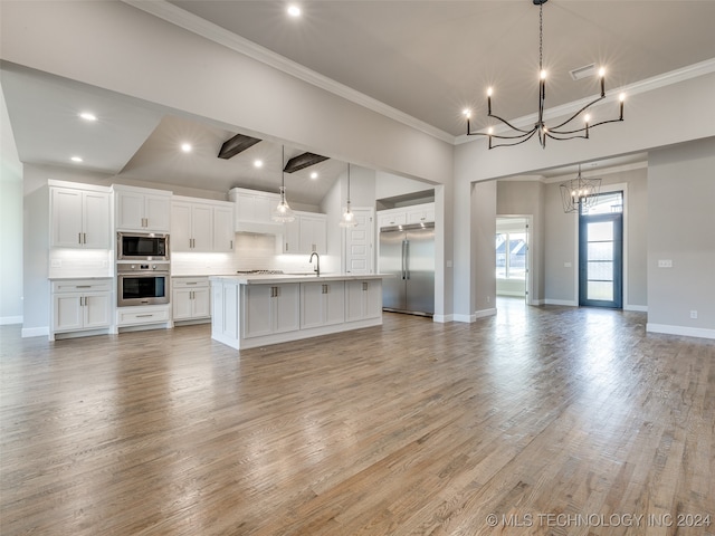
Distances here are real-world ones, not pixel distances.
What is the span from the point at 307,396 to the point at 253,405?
43 centimetres

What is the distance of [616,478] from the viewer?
1.74 meters

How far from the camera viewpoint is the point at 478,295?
674cm

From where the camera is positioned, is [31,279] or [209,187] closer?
[31,279]

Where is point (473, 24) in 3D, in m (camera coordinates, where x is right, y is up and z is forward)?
(1.11, 2.35, 3.28)

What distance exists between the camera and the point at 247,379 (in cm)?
322

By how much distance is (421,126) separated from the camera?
5.64m

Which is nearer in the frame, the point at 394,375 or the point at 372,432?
the point at 372,432

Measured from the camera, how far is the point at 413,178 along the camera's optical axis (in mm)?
5754

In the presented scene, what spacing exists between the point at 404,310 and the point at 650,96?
16.7 feet

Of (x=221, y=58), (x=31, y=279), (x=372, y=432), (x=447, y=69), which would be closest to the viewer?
(x=372, y=432)

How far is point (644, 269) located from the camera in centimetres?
745

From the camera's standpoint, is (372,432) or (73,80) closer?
(372,432)

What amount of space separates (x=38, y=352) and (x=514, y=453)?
546 cm

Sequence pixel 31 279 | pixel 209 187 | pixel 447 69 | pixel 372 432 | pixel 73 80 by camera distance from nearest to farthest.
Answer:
pixel 372 432 < pixel 73 80 < pixel 447 69 < pixel 31 279 < pixel 209 187

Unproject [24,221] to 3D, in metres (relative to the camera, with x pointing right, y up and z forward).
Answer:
(-5.20, 0.72, 5.31)

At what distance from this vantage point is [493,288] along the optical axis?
716 cm

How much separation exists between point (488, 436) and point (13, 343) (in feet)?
20.7

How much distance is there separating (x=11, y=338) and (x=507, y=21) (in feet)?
25.2

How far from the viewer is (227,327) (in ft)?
15.0

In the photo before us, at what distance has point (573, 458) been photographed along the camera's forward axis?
1917mm

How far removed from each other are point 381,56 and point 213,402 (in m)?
3.85

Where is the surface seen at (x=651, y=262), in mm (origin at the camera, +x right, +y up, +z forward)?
(4544, 78, 5258)
